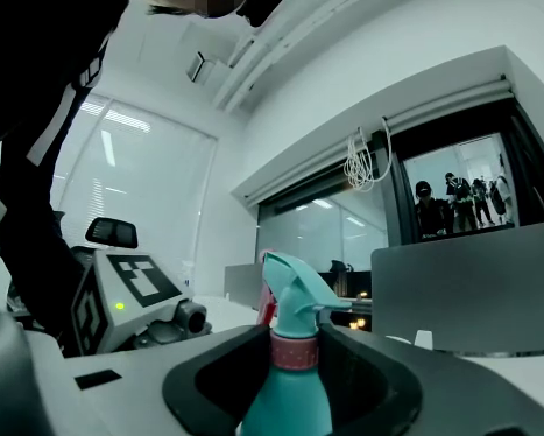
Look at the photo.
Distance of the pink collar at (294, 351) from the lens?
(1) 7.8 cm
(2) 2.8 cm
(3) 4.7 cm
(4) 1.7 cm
1
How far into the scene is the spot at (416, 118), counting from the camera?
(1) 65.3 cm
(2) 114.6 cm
1
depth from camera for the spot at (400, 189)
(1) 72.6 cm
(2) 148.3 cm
1
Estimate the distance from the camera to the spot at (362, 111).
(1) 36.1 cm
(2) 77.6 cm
2
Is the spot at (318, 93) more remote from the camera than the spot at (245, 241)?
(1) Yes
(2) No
2
